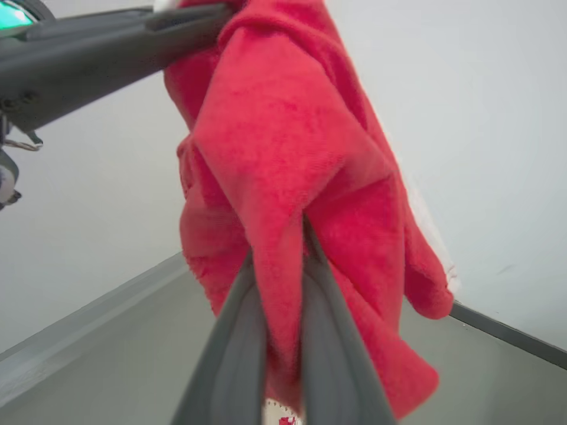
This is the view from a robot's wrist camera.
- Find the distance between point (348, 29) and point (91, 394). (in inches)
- ~41.1 in
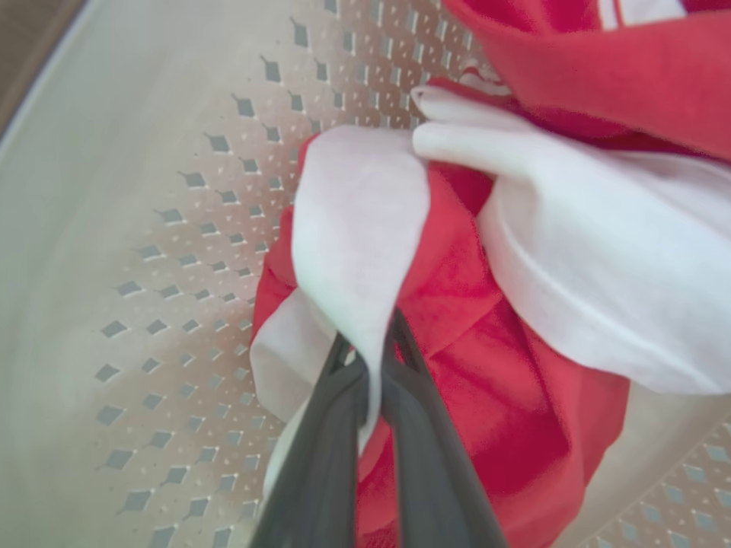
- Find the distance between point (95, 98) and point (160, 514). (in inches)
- ~5.2 in
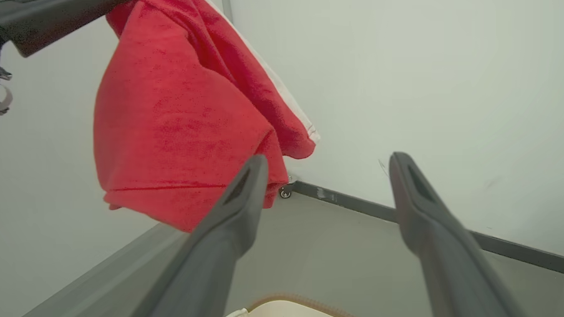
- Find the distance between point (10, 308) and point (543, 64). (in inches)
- ~46.9 in
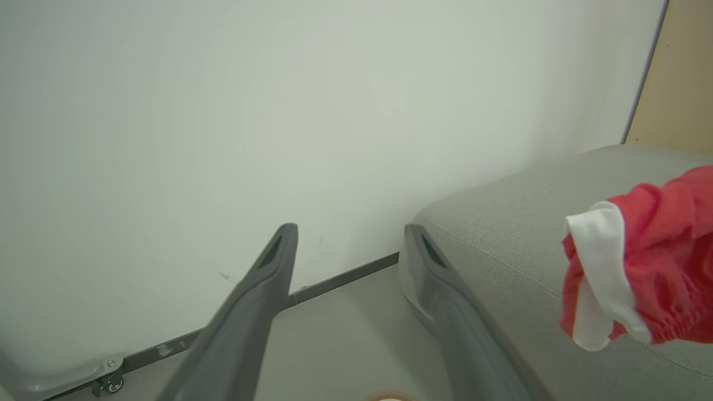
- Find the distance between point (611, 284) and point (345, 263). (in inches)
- ~31.3 in
